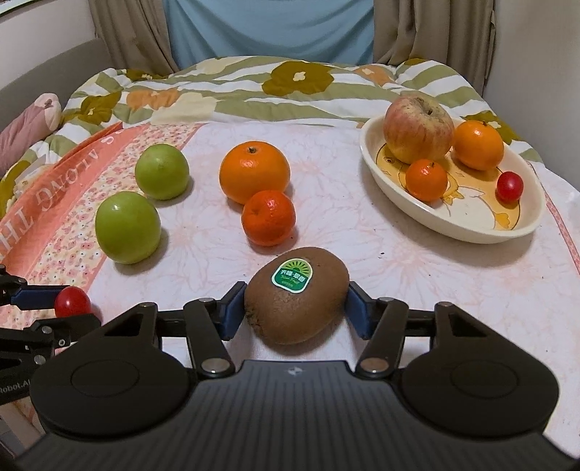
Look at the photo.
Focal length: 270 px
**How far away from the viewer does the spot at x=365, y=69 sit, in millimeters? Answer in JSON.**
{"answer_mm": 970}

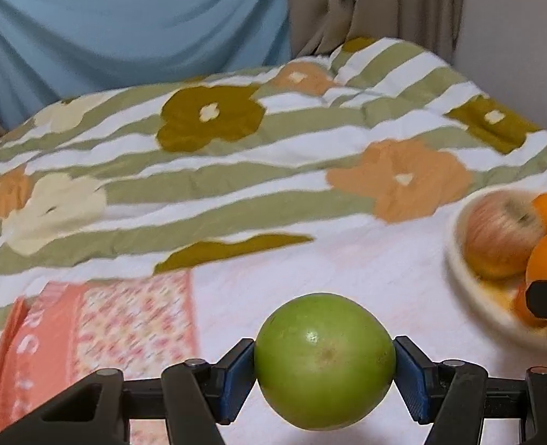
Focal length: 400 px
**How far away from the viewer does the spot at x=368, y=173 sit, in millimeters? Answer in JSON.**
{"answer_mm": 751}

